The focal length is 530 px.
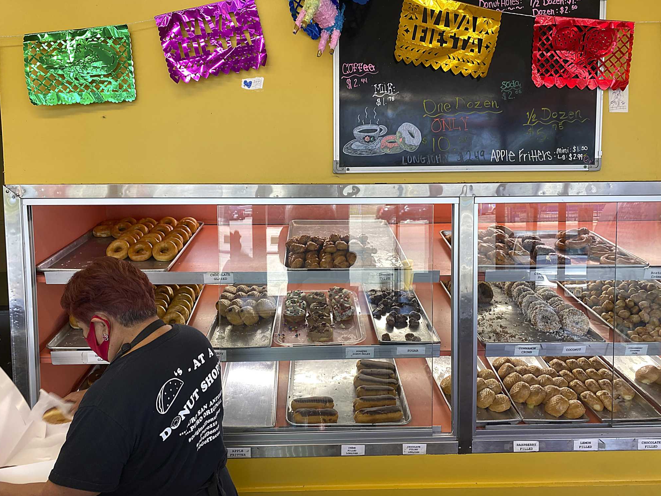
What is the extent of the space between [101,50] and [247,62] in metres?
0.65

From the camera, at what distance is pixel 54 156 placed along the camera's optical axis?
2461 mm

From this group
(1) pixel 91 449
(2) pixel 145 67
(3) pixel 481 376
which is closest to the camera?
(1) pixel 91 449

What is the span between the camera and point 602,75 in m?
2.48

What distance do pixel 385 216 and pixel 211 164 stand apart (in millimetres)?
884

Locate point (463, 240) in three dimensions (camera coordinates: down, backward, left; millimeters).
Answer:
(-37, -2551, -646)

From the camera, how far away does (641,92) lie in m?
2.54

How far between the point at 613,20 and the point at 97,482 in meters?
2.83

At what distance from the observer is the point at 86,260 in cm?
277

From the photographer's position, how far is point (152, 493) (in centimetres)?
182

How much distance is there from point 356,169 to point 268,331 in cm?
96

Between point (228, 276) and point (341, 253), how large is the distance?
58 centimetres

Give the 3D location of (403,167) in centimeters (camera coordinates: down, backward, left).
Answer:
(-38, -251, -35)

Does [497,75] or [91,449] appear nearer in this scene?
[91,449]

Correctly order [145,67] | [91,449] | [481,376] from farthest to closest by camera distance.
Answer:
[481,376] > [145,67] > [91,449]

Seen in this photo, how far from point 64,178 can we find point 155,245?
57 centimetres

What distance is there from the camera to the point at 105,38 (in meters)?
2.36

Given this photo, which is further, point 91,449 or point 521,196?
point 521,196

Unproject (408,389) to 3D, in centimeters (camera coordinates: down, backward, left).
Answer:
(81, -301, -45)

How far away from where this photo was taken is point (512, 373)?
303cm

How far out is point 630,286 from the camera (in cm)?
295

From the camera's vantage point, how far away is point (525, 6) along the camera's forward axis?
96.9 inches
